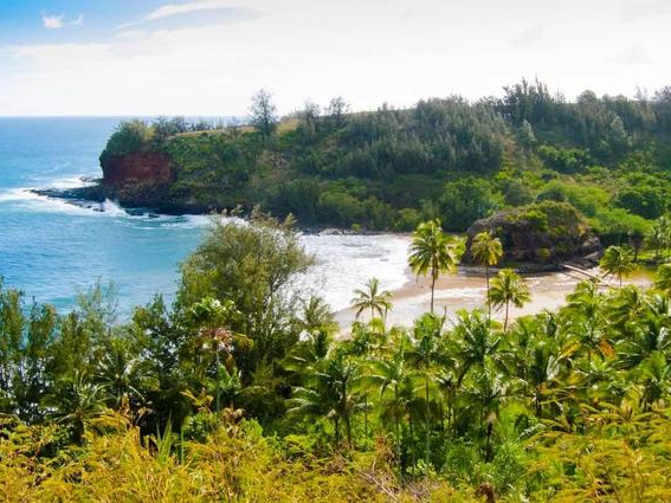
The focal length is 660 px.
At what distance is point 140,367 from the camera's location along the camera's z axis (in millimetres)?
38076

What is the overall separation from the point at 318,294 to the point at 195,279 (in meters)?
32.1

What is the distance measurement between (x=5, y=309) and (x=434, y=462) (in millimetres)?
25541

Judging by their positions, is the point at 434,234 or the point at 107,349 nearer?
the point at 107,349

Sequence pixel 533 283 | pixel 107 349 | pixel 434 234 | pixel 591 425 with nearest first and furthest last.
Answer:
pixel 591 425 < pixel 107 349 < pixel 434 234 < pixel 533 283

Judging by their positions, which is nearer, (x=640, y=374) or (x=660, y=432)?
(x=660, y=432)

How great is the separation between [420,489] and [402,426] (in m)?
25.9

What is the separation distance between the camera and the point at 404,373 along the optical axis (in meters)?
33.3

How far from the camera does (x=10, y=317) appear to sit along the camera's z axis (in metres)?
36.1

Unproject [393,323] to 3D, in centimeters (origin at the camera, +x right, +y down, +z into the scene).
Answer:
(560, 698, 6356)

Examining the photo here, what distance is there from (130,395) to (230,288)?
11733mm

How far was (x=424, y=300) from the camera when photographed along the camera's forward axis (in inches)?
2816

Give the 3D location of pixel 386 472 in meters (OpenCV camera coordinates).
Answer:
(1.06, 4.60, 13.67)

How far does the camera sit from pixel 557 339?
126 feet

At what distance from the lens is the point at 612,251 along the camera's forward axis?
2507 inches

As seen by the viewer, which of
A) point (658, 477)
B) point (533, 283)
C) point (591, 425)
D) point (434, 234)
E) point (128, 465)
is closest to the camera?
point (658, 477)

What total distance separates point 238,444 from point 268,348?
32.2 m

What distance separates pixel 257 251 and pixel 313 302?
6452mm

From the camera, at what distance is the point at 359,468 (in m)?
12.2

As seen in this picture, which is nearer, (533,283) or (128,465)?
(128,465)

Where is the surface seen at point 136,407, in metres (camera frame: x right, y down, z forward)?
(-11.77, 9.25, 38.79)

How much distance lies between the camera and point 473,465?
35105 mm

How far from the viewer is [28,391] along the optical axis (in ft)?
118
